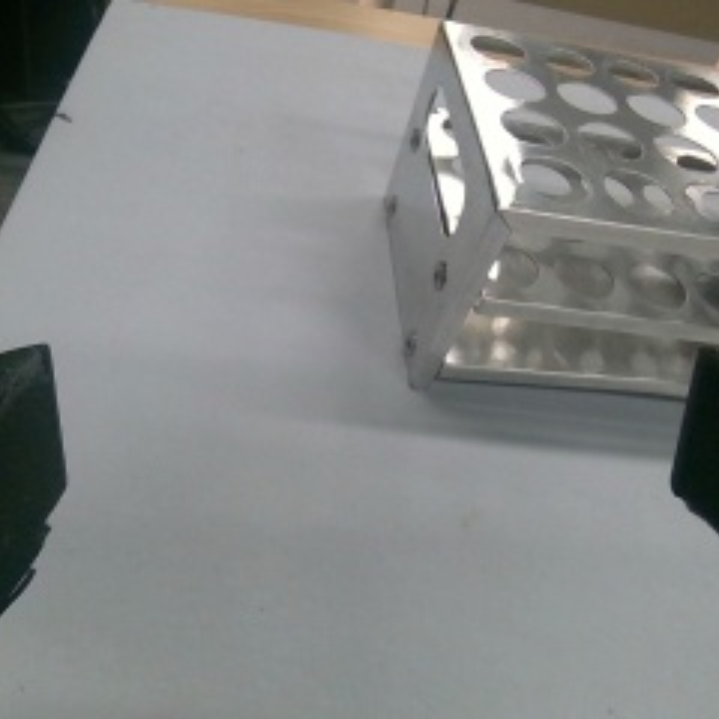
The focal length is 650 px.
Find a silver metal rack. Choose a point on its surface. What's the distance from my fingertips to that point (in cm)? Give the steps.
Where the fingertips would meet: at (357, 371), depth ≈ 11.2 cm
Silver metal rack: at (651, 208), depth ≈ 16.6 cm
Ahead = object depth - fingertip depth = 16.6 - 11.2 = 5.4 cm
Right of the fingertips ≈ 8.0 cm
Down from the fingertips ≈ -4.1 cm
Distance = sqrt(ahead^2 + right^2 + down^2) = sqrt(5.4^2 + 8.0^2 + (-4.1)^2) = 10.5 cm
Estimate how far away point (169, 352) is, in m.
0.204
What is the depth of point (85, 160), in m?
0.260
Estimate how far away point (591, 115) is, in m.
0.190
